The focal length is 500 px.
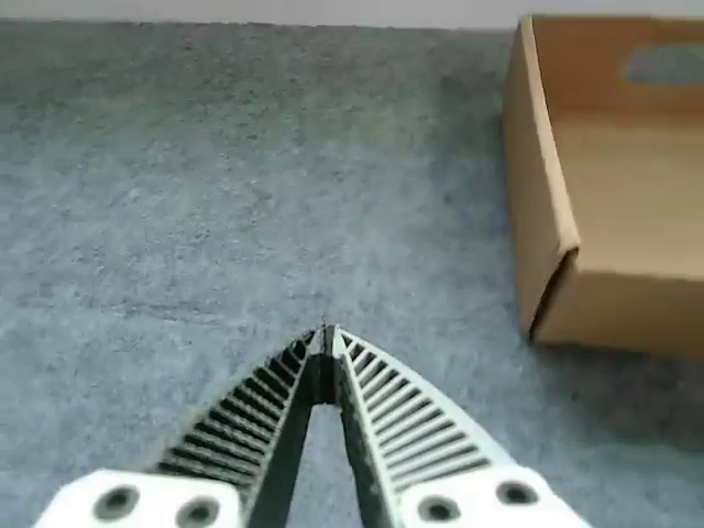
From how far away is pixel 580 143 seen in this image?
0.284 meters

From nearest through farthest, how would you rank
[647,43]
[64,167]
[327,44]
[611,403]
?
[611,403] → [647,43] → [64,167] → [327,44]

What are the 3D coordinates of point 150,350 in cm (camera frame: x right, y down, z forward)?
(-9.1, 3.9, 22.5)

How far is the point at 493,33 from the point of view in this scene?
0.385 m

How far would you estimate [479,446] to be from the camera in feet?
0.282

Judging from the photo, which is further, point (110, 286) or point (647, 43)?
point (647, 43)

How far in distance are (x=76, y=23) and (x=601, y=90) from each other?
1.416 feet

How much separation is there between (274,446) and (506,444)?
0.128 m

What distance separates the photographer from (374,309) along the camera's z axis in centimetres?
23.0

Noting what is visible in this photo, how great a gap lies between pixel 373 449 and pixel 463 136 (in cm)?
25.5

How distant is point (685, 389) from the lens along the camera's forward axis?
7.72 inches

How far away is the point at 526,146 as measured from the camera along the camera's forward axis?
0.753 ft

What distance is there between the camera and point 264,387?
0.342 feet

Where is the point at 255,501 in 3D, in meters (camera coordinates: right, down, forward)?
(-0.015, 0.036, 0.076)

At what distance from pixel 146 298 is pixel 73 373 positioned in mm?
45

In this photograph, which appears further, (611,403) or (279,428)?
(611,403)

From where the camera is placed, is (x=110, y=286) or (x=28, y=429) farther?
(x=110, y=286)

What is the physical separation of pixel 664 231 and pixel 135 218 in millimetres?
276

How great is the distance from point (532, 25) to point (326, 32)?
0.587 ft

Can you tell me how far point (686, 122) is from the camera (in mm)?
284

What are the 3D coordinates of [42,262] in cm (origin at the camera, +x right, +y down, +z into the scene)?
(-16.3, -0.1, 26.3)

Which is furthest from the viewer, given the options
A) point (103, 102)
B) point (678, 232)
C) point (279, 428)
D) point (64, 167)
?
point (103, 102)

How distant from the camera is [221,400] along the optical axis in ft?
0.323
